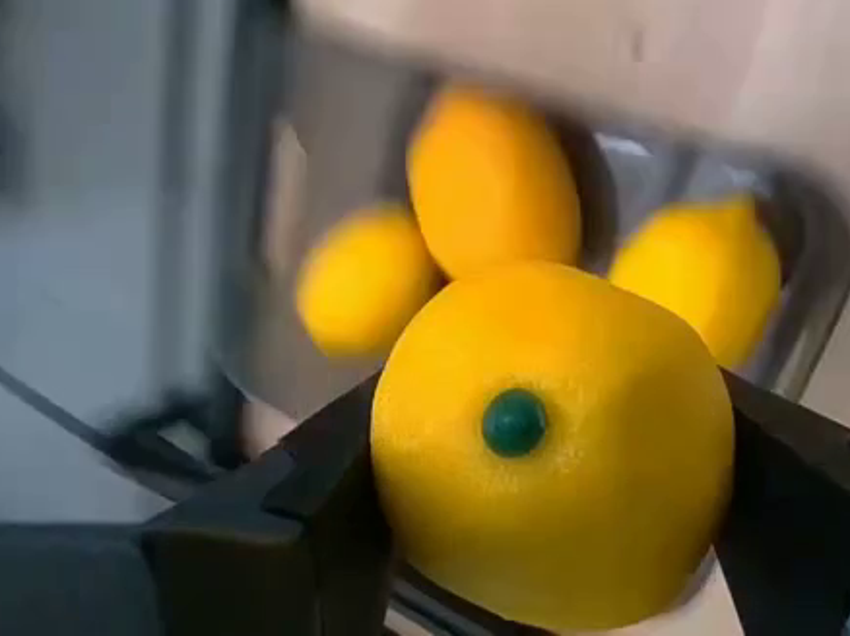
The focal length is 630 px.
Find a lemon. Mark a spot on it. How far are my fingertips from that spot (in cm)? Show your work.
Where the fingertips would meet: pixel (546, 404), depth ≈ 11.0 cm
Lemon: pixel (554, 415), depth ≈ 7.0 cm
Forward = object depth - fingertip depth = 7.0 - 11.0 = -4.0 cm
Right of the fingertips ≈ -0.3 cm
Down from the fingertips ≈ -0.5 cm
Distance = sqrt(forward^2 + right^2 + down^2) = sqrt((-4.0)^2 + (-0.3)^2 + (-0.5)^2) = 4.0 cm
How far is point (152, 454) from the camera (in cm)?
37.6
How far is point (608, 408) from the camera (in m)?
0.071
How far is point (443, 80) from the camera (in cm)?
26.9
